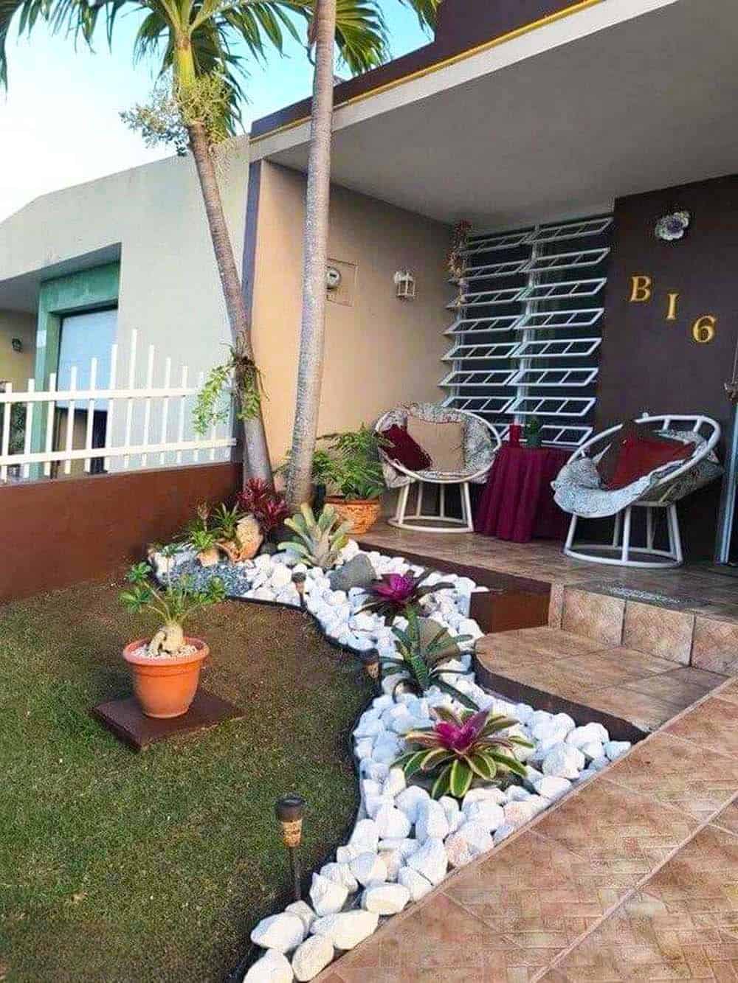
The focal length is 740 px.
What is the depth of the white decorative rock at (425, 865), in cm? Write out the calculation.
Endpoints: (442, 841), (416, 871)
Real span ≈ 9.1 cm
Span in pixels = √((442 − 416)² + (871 − 841)²) = 40 px
Distance from the camera = focal length × real span ÷ span in pixels = 740 × 9.1 ÷ 40 = 168.3 cm
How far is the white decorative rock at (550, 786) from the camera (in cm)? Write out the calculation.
Endpoints: (533, 783), (568, 792)
Real span ≈ 9.8 cm
Span in pixels = √((568 − 533)² + (792 − 783)²) = 36 px
Distance from the camera = focal length × real span ÷ span in pixels = 740 × 9.8 ÷ 36 = 201.4 cm
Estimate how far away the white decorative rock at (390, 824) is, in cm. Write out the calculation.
Endpoints: (374, 823), (410, 823)
Real span ≈ 9.3 cm
Span in pixels = 410 − 374 = 36 px
Distance from the camera = focal length × real span ÷ span in pixels = 740 × 9.3 ÷ 36 = 191.2 cm
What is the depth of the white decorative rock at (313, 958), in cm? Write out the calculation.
Endpoints: (293, 974), (331, 940)
Real span ≈ 9.6 cm
Span in pixels = √((331 − 293)² + (974 − 940)²) = 51 px
Distance from the camera = focal length × real span ÷ span in pixels = 740 × 9.6 ÷ 51 = 139.3 cm
